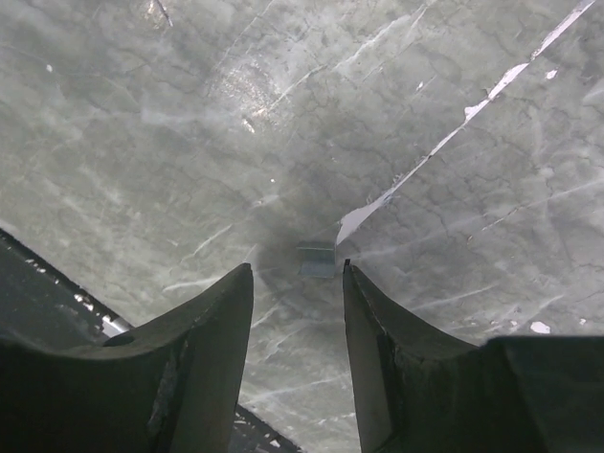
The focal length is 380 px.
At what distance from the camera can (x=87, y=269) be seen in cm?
17.5

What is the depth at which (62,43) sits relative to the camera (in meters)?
0.136

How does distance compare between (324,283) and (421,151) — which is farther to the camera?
(324,283)

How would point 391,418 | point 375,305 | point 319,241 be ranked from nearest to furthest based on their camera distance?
point 391,418 → point 375,305 → point 319,241

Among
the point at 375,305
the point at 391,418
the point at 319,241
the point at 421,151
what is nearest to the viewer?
the point at 391,418

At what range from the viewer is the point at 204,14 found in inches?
4.89

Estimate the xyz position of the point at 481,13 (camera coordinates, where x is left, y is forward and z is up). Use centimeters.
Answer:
(-5.4, 11.1, 6.4)

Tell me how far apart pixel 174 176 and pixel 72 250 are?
0.219 feet

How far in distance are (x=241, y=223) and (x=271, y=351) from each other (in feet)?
0.213

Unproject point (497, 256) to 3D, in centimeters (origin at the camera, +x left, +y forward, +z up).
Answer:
(-7.4, 14.0, -1.1)

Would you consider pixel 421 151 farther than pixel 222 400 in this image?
Yes

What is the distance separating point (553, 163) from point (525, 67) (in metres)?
0.034

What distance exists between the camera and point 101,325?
18.6 centimetres

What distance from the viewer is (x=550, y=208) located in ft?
0.426

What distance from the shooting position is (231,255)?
159 mm

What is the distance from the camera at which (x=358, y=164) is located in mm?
135

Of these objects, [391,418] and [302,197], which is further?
[302,197]

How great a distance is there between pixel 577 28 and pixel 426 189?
2.51 inches

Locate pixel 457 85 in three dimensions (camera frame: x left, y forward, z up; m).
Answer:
(-0.050, 0.120, 0.045)

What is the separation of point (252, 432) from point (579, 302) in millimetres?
166

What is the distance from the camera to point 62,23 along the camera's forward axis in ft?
0.436

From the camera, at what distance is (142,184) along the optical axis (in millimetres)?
153

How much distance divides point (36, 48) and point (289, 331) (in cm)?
14.8
